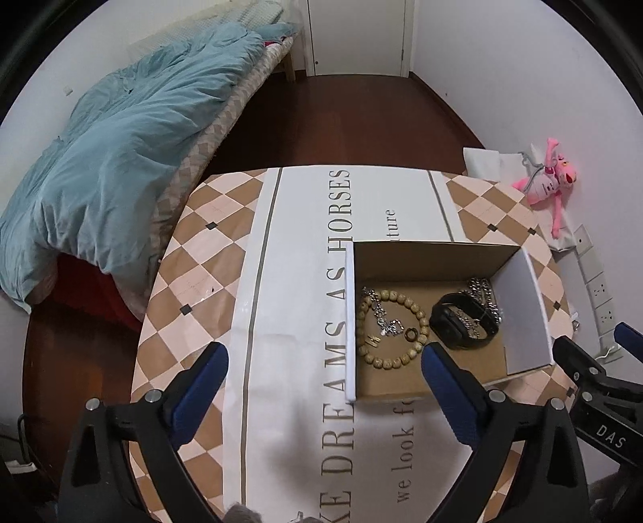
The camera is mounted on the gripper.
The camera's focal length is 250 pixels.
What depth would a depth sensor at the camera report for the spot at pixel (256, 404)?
20.0 cm.
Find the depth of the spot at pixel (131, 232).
25.8 cm.
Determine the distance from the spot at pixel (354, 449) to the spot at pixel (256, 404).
9.8 cm.
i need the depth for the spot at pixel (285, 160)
105.2 cm.
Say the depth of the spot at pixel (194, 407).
7.3 cm.
